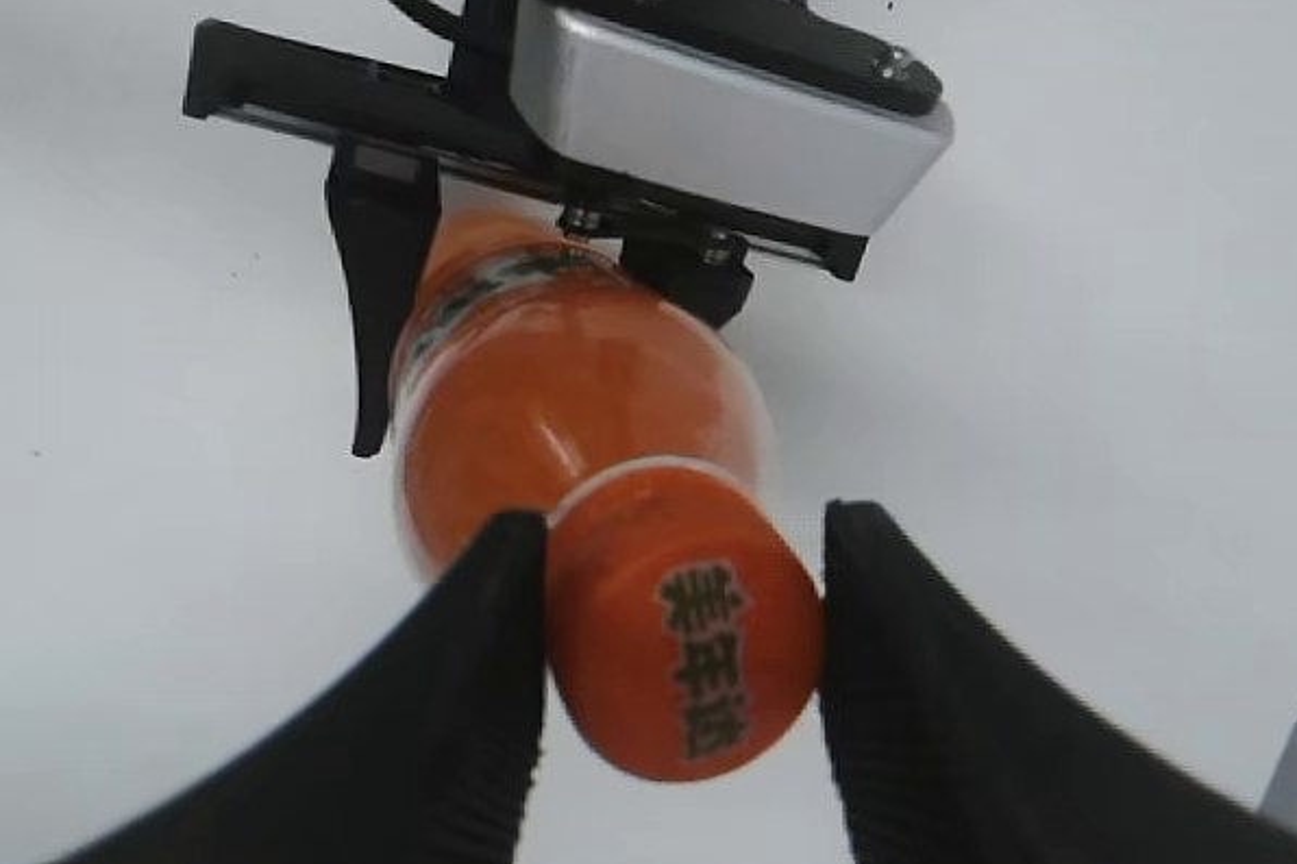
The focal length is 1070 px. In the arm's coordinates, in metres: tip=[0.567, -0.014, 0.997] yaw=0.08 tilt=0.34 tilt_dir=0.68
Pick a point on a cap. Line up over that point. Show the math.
Cap: at (686, 658)
Going straight down, the gripper lands at: (691, 595)
Error right in the image: about -0.004 m
Error up in the image: about -0.002 m
Image right, in the arm's axes = (cos(yaw), sin(yaw)) = (cos(0.08), sin(0.08)) = (0.997, 0.080)
Image up, in the arm's axes = (-sin(yaw), cos(yaw)) = (-0.080, 0.997)
Move = error right * image right + error up * image up = -0.004 * (0.997, 0.080) + (-0.002) * (-0.080, 0.997) = (-0.004, -0.002) m
Goal = tip + move = (0.567, -0.014) + (-0.004, -0.002) = (0.563, -0.016) m
Distance to move = sqrt((-0.004)^2 + (-0.002)^2) = 0.004 m
Lined up before the move (within 0.02 m)? 0.004 < 0.02, so yes
